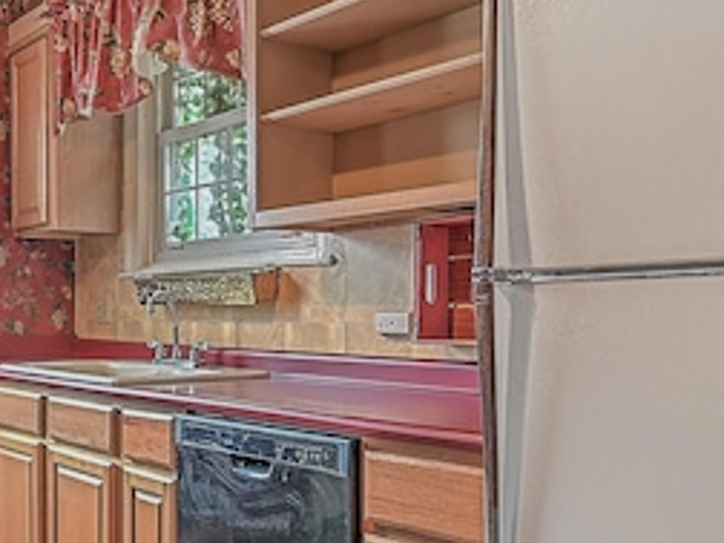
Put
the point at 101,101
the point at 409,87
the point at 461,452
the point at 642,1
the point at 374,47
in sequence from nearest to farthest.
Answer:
the point at 642,1
the point at 461,452
the point at 409,87
the point at 374,47
the point at 101,101

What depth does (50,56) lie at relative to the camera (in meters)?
3.51

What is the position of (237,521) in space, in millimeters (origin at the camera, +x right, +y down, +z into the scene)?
(-278, 553, 2039)

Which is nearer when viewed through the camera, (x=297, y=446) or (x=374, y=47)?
(x=297, y=446)

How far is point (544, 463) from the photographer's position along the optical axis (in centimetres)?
129

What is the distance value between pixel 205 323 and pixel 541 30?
215cm

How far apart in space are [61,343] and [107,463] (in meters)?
1.60

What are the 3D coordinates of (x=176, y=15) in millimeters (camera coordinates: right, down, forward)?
(-580, -790, 2897)

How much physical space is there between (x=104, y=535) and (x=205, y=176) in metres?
1.38

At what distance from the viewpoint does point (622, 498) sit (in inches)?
47.3

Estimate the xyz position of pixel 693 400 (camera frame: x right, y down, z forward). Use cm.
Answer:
(36, 15, 114)

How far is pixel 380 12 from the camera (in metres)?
2.44

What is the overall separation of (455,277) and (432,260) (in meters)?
0.08

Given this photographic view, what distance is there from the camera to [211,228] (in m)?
3.29

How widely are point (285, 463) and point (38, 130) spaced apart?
7.22ft

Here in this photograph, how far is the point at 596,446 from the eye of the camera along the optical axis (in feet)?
4.04

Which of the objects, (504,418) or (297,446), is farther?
(297,446)

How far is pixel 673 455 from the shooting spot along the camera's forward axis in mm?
1156

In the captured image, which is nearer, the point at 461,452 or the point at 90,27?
the point at 461,452

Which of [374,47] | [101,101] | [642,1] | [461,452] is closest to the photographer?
[642,1]

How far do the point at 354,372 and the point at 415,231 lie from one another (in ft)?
1.51

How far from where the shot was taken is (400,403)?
214 centimetres

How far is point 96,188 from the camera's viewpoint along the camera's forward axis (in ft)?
11.8
